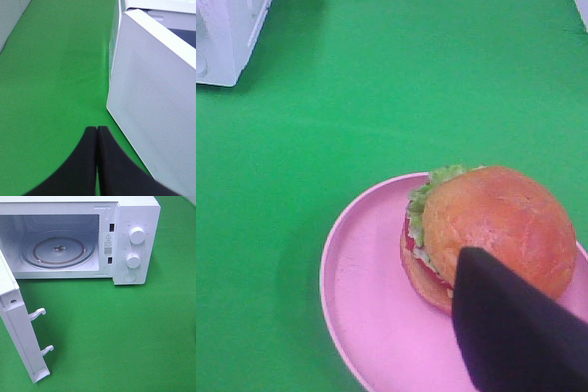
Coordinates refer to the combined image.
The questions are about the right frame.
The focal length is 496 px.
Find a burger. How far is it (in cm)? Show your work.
Pixel: (490, 234)
Edges: (401, 245), (572, 225)
Apparent size = sqrt((572 - 401)^2 + (245 - 225)^2) = 172 px
Actual size: about 11.2 cm
Depth = focal length * actual size / apparent size = 496 * 11.2 / 172 = 32.3 cm
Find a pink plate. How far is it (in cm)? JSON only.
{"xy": [369, 302], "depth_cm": 36.7}
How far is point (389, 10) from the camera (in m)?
0.677
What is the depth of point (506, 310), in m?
0.097
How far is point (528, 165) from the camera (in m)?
0.483
